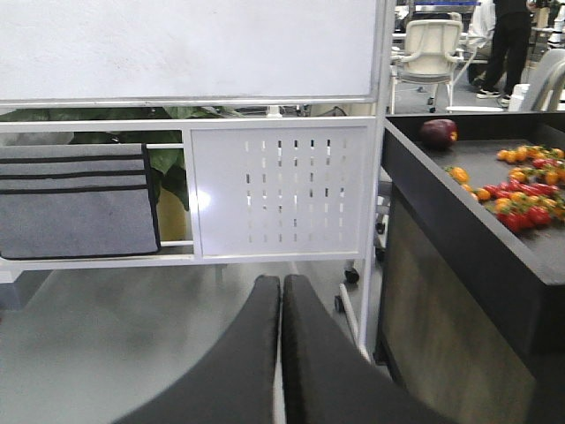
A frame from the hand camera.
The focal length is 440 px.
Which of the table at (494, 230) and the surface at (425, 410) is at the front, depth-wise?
the surface at (425, 410)
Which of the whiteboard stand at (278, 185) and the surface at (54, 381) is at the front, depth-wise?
the whiteboard stand at (278, 185)
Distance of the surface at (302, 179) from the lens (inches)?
roughly 43.5 in
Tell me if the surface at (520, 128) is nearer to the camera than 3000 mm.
yes
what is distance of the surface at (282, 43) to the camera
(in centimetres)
roughly 97.3 cm
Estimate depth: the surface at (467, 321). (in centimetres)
roughly 78.4 cm
